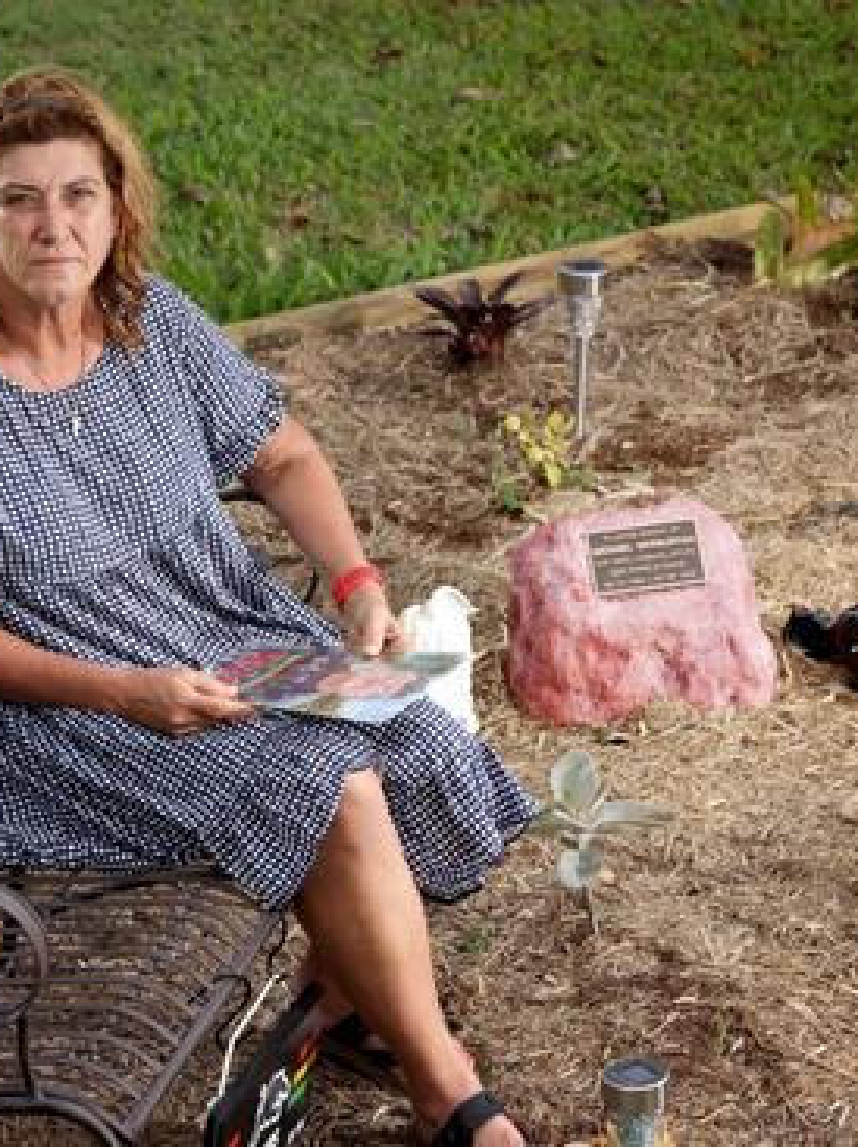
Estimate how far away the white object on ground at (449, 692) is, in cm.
544.9
